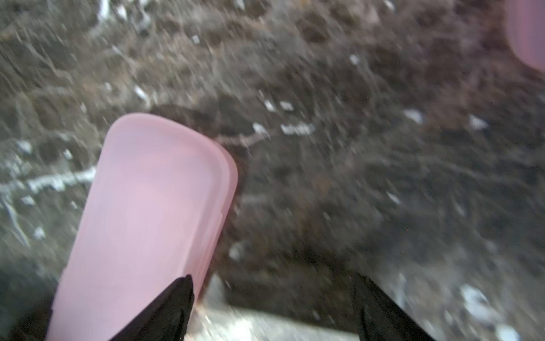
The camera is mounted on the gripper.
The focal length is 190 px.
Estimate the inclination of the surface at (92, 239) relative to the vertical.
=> About 90 deg
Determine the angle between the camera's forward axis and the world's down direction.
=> About 8 deg
